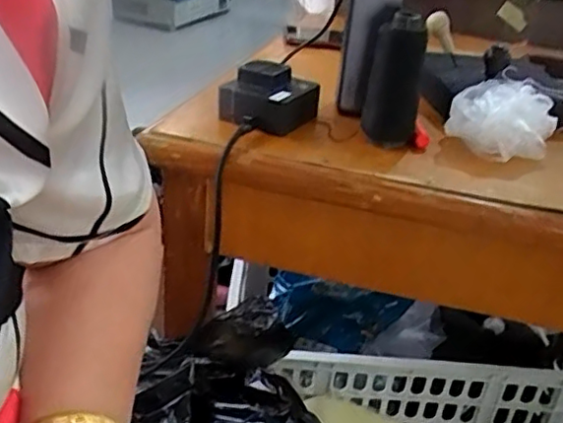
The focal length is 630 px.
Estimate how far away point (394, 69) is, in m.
0.536
